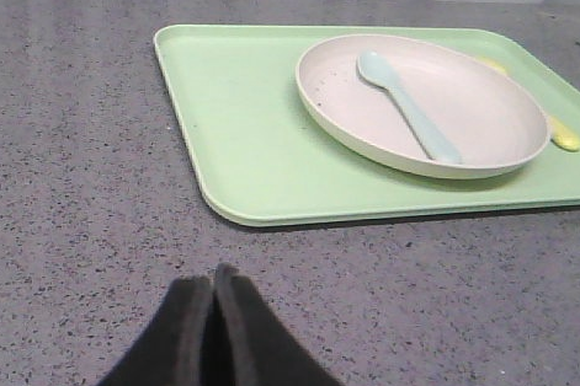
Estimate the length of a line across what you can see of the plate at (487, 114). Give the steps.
Real span ~ 18.7 cm
Opposite edges: (297, 67), (541, 148)
Span in pixels = sqrt((541 - 297)**2 + (148 - 67)**2) = 257 px
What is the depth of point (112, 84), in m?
0.483
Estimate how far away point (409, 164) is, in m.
0.406
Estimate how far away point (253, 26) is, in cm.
56.8
